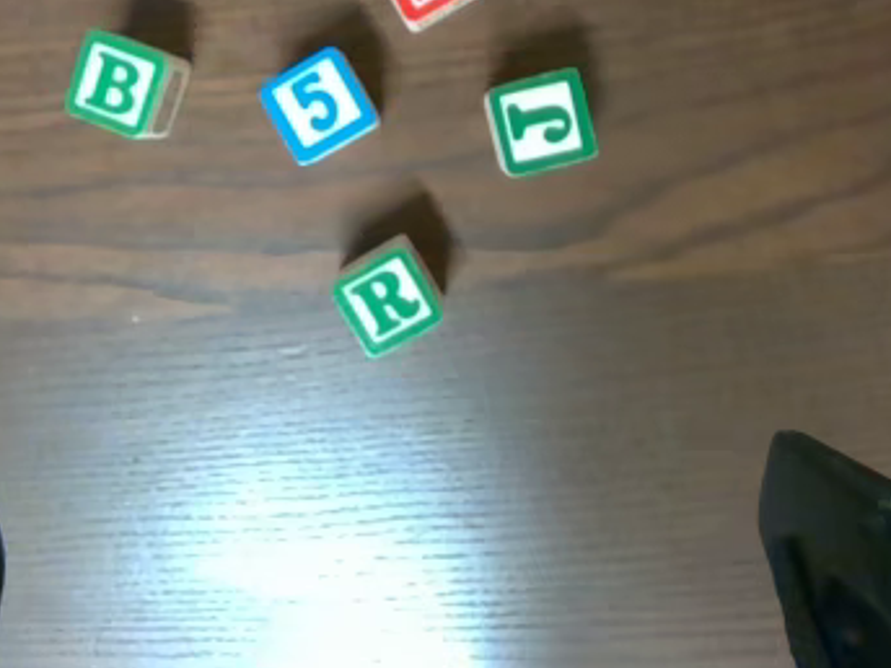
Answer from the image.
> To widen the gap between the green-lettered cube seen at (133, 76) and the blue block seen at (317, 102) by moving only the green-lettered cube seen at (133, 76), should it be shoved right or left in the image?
left
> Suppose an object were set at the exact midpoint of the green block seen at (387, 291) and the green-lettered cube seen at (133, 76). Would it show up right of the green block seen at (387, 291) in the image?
no
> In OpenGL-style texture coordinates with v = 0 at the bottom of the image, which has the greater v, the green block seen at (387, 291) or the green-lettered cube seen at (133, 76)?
the green-lettered cube
